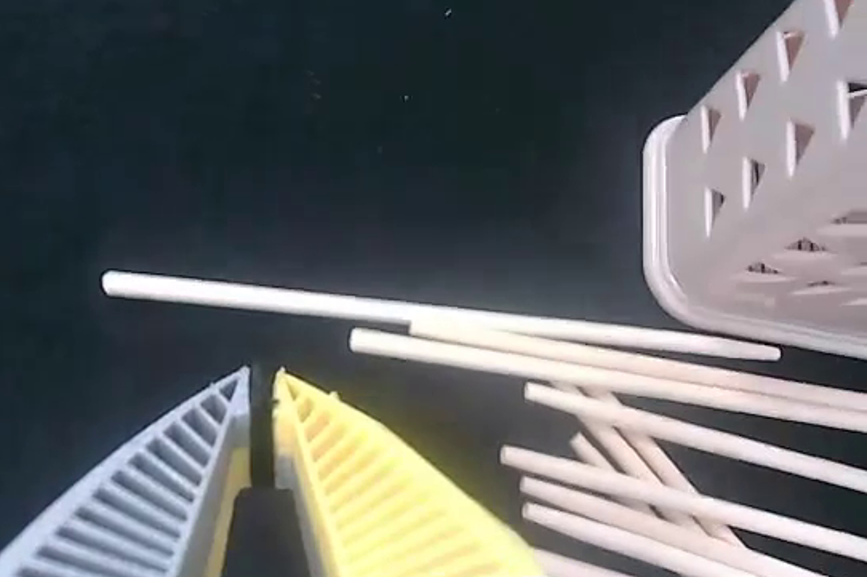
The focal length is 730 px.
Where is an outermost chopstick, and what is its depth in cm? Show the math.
Pixel: (419, 312)
Edge pixels: (101, 282), (777, 350)
Span in the image = sqrt((777 - 101)^2 + (350 - 282)^2) = 679 px
True span: about 19.6 cm
Distance = focal length * true span / span in the image = 730 * 19.6 / 679 = 21.1 cm
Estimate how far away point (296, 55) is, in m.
0.24
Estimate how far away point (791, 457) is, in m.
0.20
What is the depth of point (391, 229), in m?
0.22
